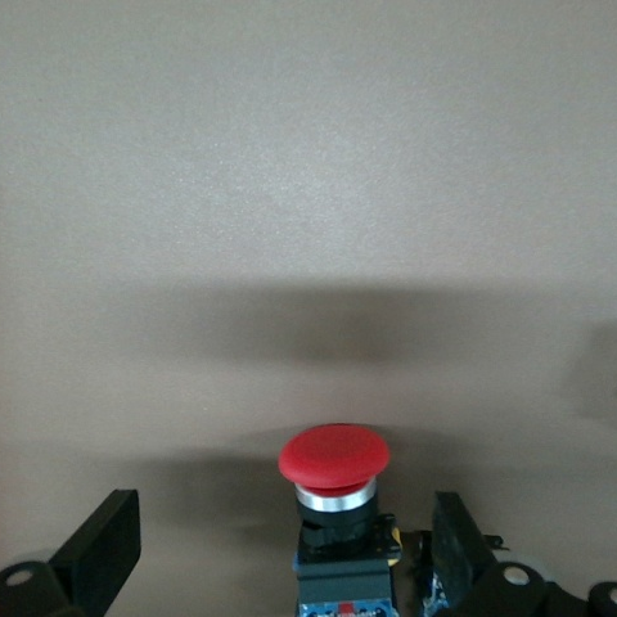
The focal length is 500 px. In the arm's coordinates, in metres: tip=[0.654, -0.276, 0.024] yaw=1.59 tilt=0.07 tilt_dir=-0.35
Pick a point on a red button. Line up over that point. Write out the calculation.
Red button: at (330, 459)
Where the gripper would land: (288, 495)
Offset right in the picture ~ 0.014 m
Offset up in the picture ~ 0.012 m
Picture right, in the arm's axes = (cos(yaw), sin(yaw)) = (cos(1.59), sin(1.59)) = (-0.019, 1.000)
Picture up, in the arm's axes = (-sin(yaw), cos(yaw)) = (-1.000, -0.019)
Move = offset right * picture right + offset up * picture up = 0.014 * (-0.019, 1.000) + 0.012 * (-1.000, -0.019) = (-0.012, 0.014) m
Goal = tip + move = (0.654, -0.276) + (-0.012, 0.014) = (0.642, -0.262) m
Length of the move = sqrt((-0.012)**2 + 0.014**2) = 0.018 m
Already lined up (within 0.02 m)? 0.018 < 0.02, so yes
